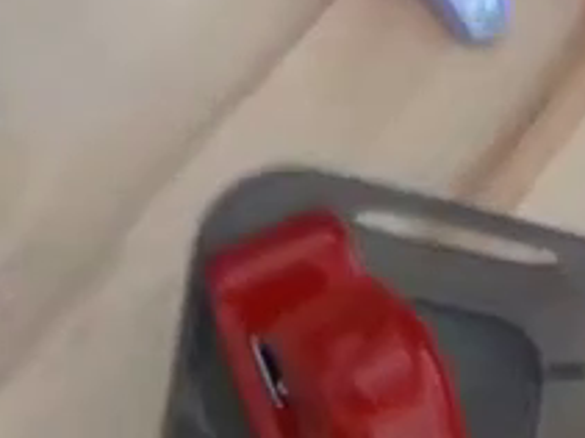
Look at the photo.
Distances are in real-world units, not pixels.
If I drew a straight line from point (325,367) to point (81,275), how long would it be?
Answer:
Best guess: 10.2 cm.
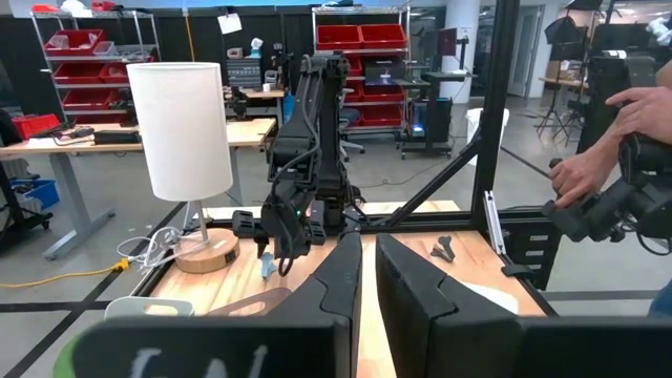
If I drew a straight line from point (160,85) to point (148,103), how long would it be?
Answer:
Best guess: 4.0 cm.
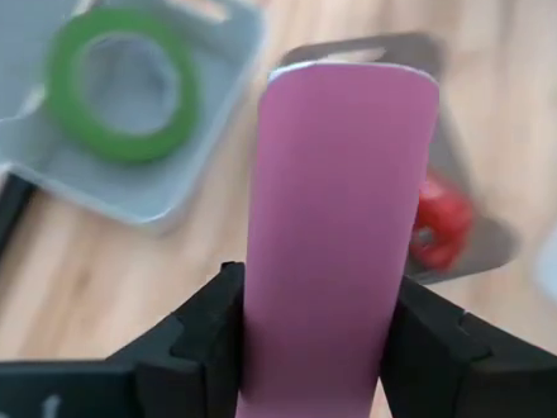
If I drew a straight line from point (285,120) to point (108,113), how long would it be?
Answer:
Best guess: 34.0 cm.
